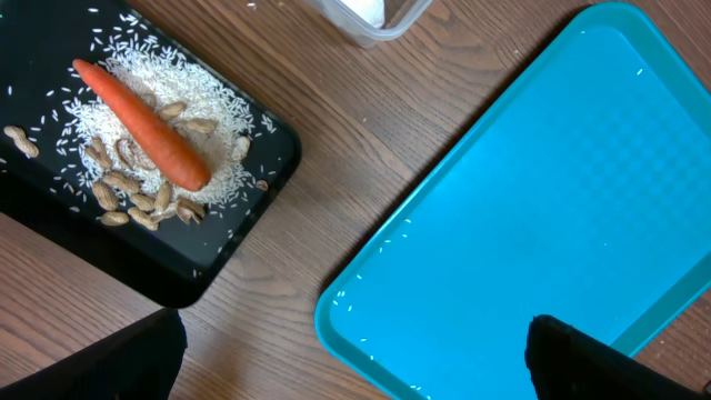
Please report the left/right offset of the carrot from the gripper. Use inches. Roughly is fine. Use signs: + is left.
7
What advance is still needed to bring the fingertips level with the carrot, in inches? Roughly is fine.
8
